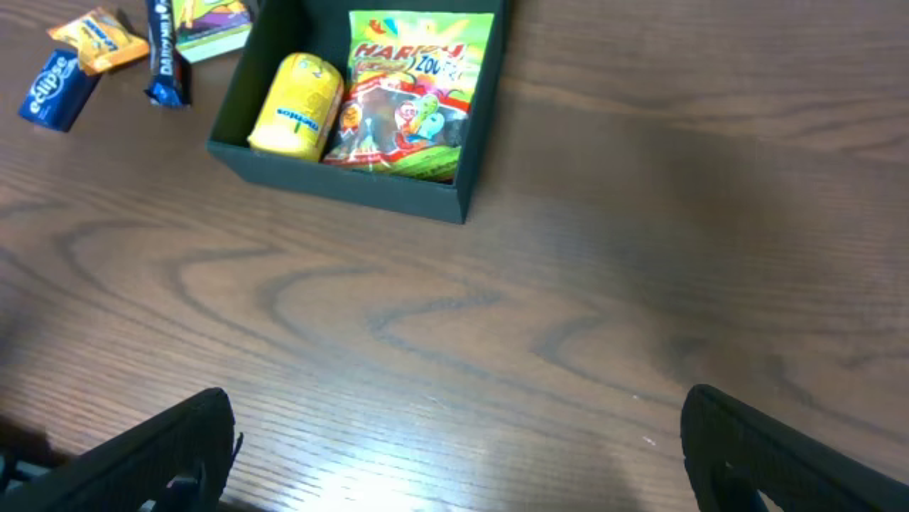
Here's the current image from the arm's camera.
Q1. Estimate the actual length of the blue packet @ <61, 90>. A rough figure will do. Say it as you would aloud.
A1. Seven centimetres

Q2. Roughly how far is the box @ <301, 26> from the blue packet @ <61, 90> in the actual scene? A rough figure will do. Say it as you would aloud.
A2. Twenty-four centimetres

